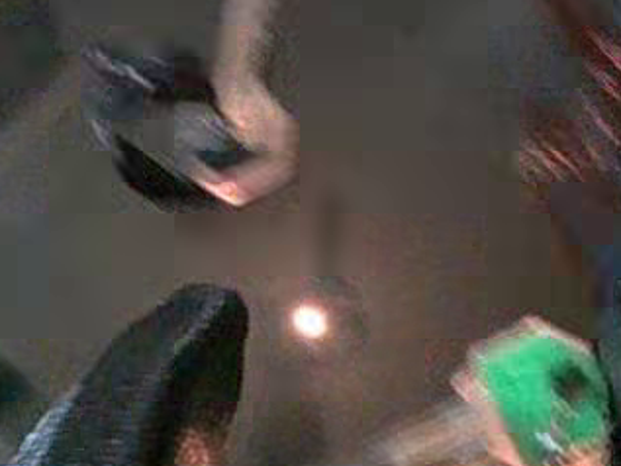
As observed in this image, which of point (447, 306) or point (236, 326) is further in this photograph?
point (447, 306)

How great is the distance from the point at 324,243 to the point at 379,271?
0.01m

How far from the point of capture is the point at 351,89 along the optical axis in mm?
149

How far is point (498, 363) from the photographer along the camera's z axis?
11.3 cm

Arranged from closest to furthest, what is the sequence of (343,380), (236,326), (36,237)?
1. (236,326)
2. (343,380)
3. (36,237)

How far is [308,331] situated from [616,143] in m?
0.06

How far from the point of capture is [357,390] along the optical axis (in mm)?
127

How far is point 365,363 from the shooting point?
0.13 m

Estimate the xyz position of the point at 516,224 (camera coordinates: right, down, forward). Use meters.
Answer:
(0.035, -0.002, 0.133)

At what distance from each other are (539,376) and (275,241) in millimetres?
54

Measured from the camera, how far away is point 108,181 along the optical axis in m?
0.15

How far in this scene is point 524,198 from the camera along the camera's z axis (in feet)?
0.44

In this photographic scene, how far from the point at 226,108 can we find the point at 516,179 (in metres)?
0.06

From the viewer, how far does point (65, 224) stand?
153 millimetres

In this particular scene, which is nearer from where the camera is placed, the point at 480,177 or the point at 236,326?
the point at 236,326

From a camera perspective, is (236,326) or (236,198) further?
(236,198)

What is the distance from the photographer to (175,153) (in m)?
0.15

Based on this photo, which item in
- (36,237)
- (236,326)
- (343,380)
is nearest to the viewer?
(236,326)

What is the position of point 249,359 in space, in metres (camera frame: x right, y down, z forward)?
(-0.010, 0.022, 0.135)

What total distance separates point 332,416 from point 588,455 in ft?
0.14

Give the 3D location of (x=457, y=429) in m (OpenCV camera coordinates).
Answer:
(0.022, 0.029, 0.116)

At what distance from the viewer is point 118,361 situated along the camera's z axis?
0.08 m

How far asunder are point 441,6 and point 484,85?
0.064 feet
